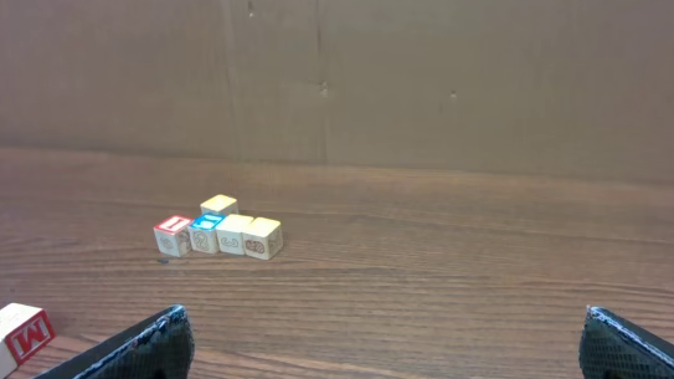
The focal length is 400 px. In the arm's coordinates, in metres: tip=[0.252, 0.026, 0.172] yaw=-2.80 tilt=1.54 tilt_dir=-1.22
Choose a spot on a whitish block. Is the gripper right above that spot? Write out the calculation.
Whitish block: pixel (173, 240)
Going straight down, the gripper lands: below the image
Offset right in the image ≈ -0.221 m
Offset up in the image ≈ 0.274 m
Image right, in the arm's axes = (cos(yaw), sin(yaw)) = (cos(-2.80), sin(-2.80)) = (-0.942, -0.335)
Image up, in the arm's axes = (-sin(yaw), cos(yaw)) = (0.335, -0.942)
Move = offset right × image right + offset up × image up = -0.221 × (-0.942, -0.335) + 0.274 × (0.335, -0.942) = (0.300, -0.184) m
Target = tip + move = (0.252, 0.026) + (0.300, -0.184) = (0.552, -0.158) m
Distance to move = √(0.300² + (-0.184)²) = 0.352 m
Lined up (within 0.02 m)? 0.352 ≥ 0.02, so no
